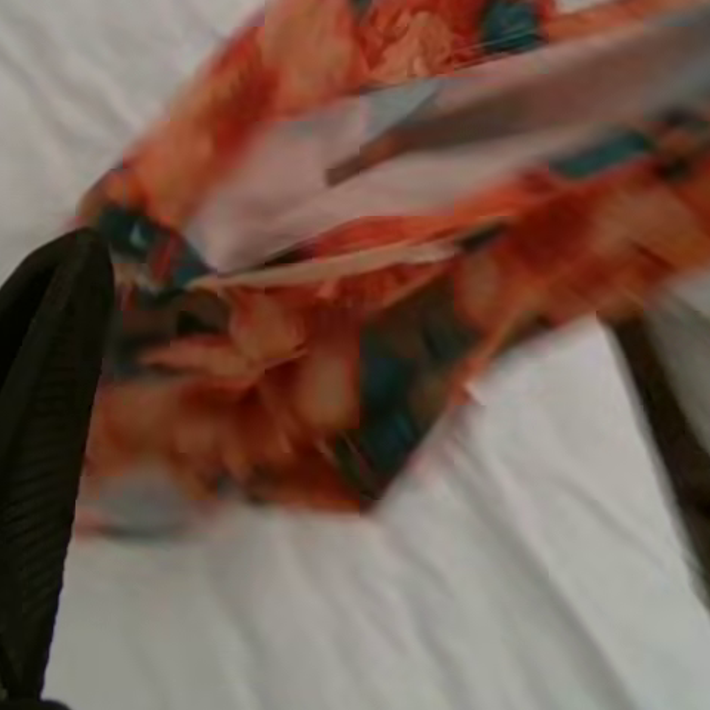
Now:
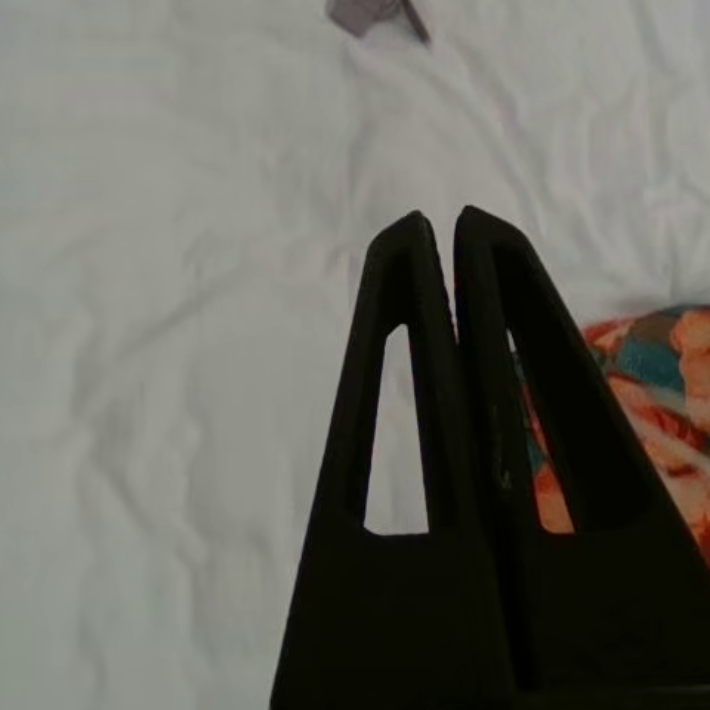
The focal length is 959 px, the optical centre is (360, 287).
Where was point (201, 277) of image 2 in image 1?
out of view
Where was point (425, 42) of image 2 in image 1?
out of view
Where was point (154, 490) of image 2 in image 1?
out of view
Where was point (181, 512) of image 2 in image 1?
out of view
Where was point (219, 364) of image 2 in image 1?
out of view
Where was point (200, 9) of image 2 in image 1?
out of view
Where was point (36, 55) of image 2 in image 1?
out of view
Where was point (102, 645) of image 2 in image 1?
out of view
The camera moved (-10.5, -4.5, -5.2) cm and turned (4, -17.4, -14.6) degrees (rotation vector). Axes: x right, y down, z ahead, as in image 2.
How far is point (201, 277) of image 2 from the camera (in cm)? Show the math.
Same point in image 1: out of view, so can't triangulate
Depth ≈ 59.7 cm
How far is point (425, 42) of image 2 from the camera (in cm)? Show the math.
Same point in image 1: out of view, so can't triangulate
Depth ≈ 70.9 cm
